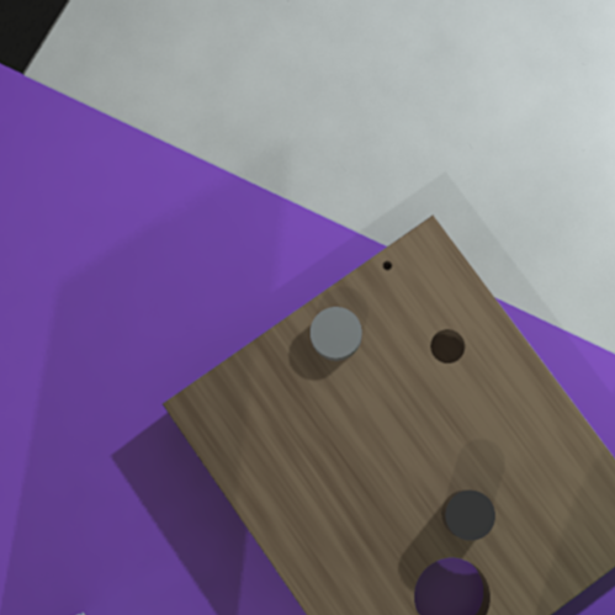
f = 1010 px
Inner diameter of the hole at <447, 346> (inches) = 0.6
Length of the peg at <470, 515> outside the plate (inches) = 0.9
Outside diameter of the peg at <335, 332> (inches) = 0.9
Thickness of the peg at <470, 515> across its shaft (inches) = 0.8
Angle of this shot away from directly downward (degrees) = 11
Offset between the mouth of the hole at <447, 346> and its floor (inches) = 0.5
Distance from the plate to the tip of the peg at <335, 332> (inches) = 0.4
